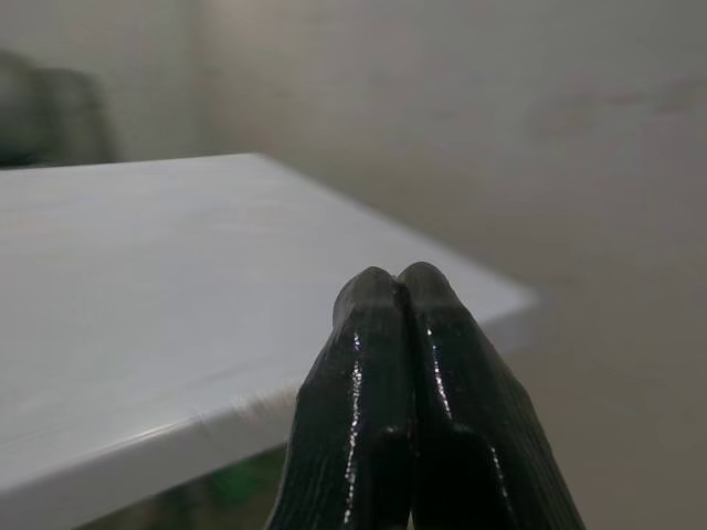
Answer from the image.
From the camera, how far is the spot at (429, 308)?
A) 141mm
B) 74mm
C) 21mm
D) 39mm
B

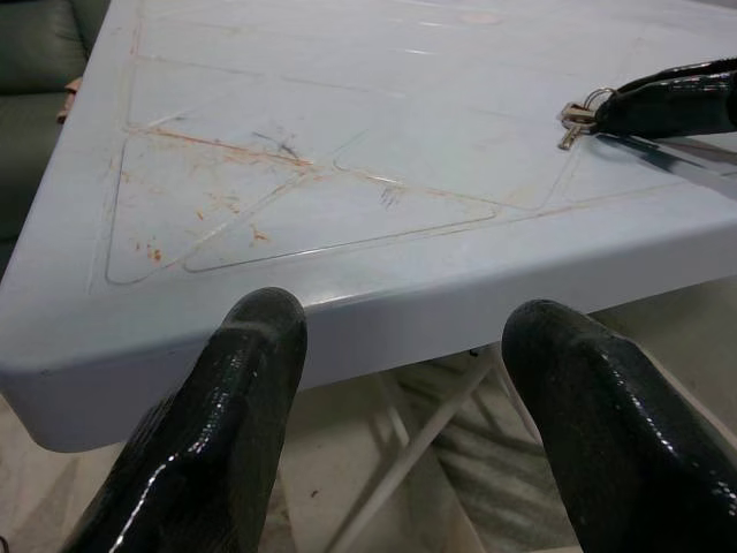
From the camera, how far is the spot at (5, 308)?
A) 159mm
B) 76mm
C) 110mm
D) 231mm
A

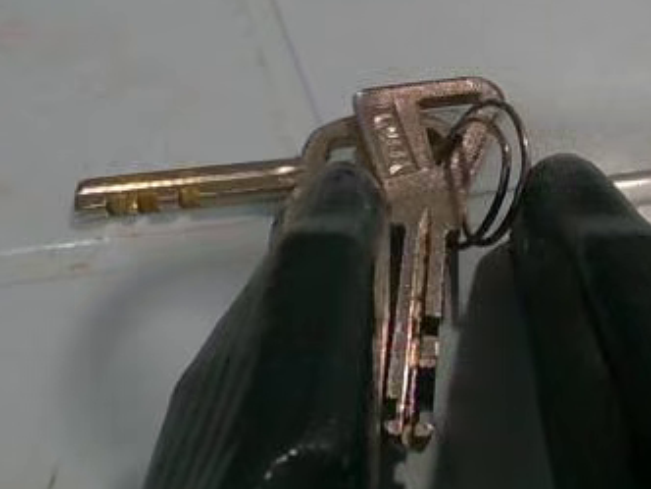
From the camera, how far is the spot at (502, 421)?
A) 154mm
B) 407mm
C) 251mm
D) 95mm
D

